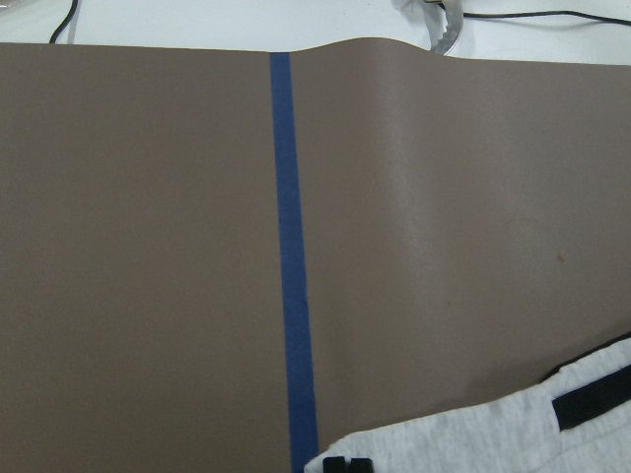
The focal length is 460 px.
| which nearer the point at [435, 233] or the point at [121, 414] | The point at [121, 414] |
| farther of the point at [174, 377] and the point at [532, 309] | The point at [532, 309] |
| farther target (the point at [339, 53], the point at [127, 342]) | The point at [339, 53] |
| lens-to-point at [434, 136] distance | 23 centimetres |
